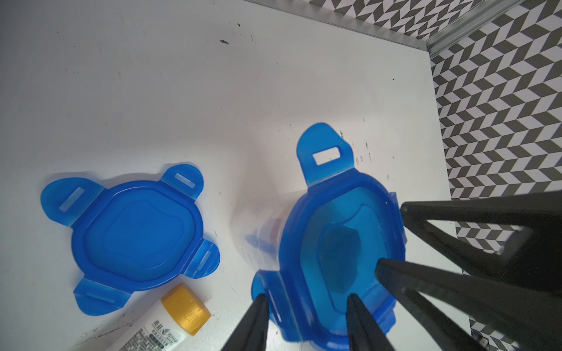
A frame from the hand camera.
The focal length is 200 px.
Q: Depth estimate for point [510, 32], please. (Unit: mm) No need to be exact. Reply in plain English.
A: 390 mm.
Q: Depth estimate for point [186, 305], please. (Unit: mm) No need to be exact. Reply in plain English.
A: 171 mm.
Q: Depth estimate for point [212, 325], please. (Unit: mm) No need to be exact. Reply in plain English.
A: 200 mm.
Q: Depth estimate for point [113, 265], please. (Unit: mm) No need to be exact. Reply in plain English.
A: 161 mm.
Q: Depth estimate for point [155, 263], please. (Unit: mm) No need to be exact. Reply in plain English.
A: 175 mm.
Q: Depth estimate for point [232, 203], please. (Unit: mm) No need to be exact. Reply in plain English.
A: 219 mm.
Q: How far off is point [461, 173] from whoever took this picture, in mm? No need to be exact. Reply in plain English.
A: Roughly 507 mm.
